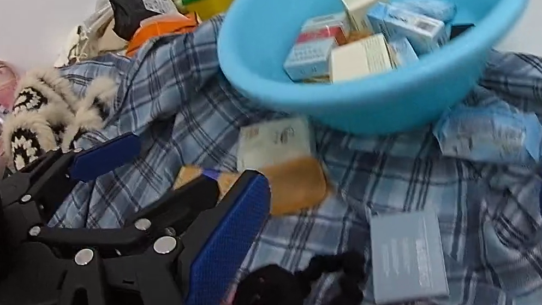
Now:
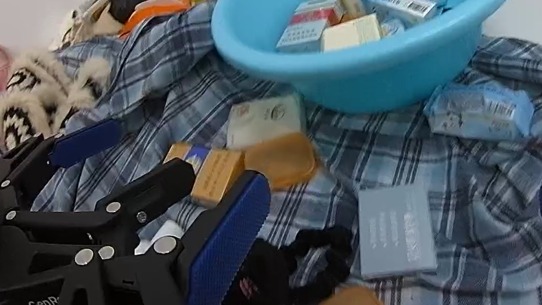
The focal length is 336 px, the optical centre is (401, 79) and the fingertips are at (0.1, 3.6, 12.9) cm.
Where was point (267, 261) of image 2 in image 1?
[281, 289]
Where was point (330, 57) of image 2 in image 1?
[340, 89]
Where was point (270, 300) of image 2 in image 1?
out of view
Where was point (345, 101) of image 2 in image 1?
[354, 124]
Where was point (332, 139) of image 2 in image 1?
[342, 162]
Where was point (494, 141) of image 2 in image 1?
[504, 164]
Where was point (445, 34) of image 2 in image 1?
[457, 62]
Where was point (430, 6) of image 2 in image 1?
[438, 24]
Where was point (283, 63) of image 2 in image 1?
[292, 93]
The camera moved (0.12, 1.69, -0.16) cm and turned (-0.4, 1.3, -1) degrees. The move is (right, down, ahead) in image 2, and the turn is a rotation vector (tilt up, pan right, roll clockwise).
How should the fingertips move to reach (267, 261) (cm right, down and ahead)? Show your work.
Match in image 1: (281, 289)
Lens distortion: too large to triangulate
Estimated depth ≈ 16.5 cm
Right of the camera ≈ -7.9 cm
Down from the camera ≈ 10.7 cm
Offset = (right, down, depth) - fingertips = (-7.9, 10.7, 16.5) - (0.1, 3.6, 12.9) = (-8.0, 7.1, 3.6) cm
If I closed now, would that point be between the fingertips? no
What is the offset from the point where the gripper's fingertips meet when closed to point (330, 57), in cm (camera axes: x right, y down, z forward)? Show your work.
Match in image 1: (340, 89)
Lens distortion: small
Corrected for the turn = (340, 89) rotated by (0.4, -1.3, 1) degrees = (332, 86)
Disparity in y = 86 - 57 = 29 px
Pixels from centre = 86 - 79 = 7 px
Depth = (focal length · move down - pixels from centre · move ahead) / disparity = (336 · 1.69 - 7 · (-0.16)) / 29 = (567.84 - (-1.12)) / 29 = 568.96 / 29 = 19.6 cm
Right of the camera = (x - centre x) · depth / focal length = (330 - 401) · 19.6 / 336 = -4.1 cm
Down from the camera = (y - centre y) · depth / focal length = (57 - 79) · 19.6 / 336 = -1.3 cm
Offset = (right, down, depth) - fingertips = (-4.1, -1.3, 19.6) - (0.1, 3.6, 12.9) = (-4.2, -4.9, 6.7) cm
If I closed now, would that point be between the fingertips? no
